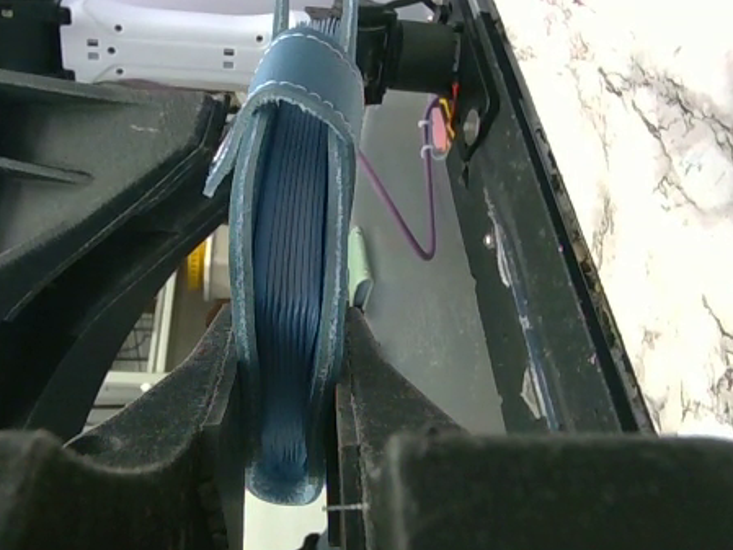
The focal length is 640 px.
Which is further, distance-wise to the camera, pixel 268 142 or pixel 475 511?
pixel 268 142

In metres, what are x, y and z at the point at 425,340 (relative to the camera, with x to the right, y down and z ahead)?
(0.059, 0.066, 0.664)

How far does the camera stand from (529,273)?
1.448 ft

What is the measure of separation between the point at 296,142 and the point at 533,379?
34.6 cm

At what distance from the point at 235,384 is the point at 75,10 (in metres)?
0.460

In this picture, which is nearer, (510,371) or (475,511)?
(475,511)

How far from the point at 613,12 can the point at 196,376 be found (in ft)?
1.111

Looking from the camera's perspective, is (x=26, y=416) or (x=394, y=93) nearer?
(x=26, y=416)

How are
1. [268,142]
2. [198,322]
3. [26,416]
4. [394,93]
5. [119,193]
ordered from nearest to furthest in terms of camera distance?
1. [268,142]
2. [119,193]
3. [26,416]
4. [394,93]
5. [198,322]

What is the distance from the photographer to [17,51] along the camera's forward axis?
0.450 meters

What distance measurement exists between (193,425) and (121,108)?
0.099 metres

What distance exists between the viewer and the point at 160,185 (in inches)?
5.73

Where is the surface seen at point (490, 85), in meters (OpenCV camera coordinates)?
(0.098, -0.150, 0.505)

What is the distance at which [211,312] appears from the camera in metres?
2.581

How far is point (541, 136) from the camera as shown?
1.417 ft

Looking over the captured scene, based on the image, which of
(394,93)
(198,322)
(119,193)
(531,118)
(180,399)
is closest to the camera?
(180,399)

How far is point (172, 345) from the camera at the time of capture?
89.17 inches

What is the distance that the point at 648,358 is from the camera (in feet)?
1.038

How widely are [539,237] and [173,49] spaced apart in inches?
12.18

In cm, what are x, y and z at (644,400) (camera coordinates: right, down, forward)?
(13.4, 6.0, 32.2)

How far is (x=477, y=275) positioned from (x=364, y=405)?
45.2 centimetres

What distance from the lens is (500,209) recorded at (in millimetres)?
490

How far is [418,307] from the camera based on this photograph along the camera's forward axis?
688 millimetres
